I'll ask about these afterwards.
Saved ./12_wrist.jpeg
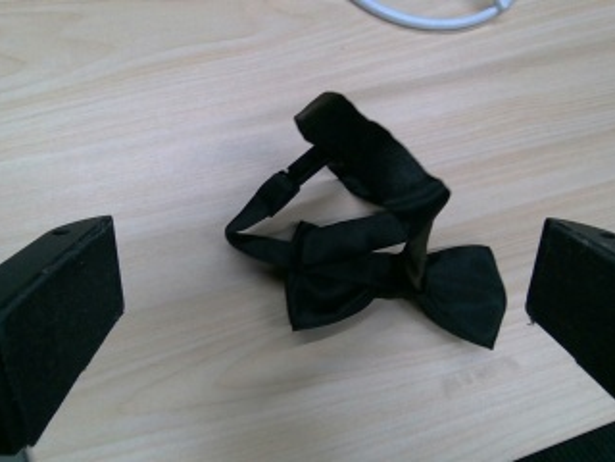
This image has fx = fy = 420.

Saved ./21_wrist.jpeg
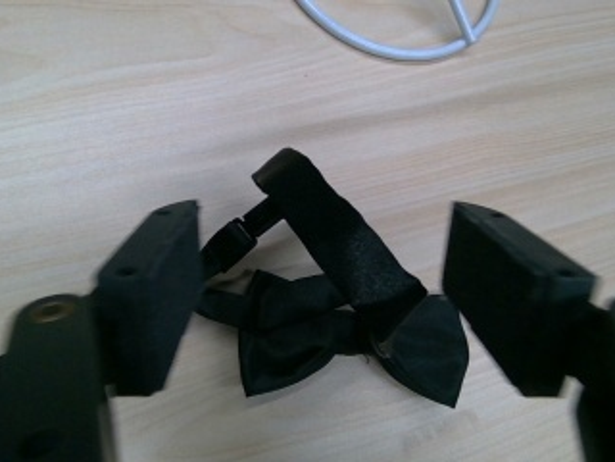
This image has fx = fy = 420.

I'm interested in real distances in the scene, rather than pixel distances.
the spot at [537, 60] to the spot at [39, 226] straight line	27.3 centimeters
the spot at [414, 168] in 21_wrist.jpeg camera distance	21.0 centimeters
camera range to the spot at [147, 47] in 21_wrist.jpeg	19.0 centimeters
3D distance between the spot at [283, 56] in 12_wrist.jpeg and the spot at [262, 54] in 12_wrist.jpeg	1.1 centimeters
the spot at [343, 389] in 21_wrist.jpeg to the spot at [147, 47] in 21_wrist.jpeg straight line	17.7 centimeters
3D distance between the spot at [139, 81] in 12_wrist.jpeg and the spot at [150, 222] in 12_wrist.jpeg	7.2 centimeters
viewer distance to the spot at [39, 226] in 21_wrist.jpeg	16.3 centimeters
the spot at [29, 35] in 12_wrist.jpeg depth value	20.1 centimeters
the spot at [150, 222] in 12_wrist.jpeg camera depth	18.7 centimeters
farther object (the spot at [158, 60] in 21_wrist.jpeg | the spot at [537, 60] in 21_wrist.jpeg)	the spot at [537, 60] in 21_wrist.jpeg
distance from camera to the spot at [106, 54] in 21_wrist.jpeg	18.5 centimeters
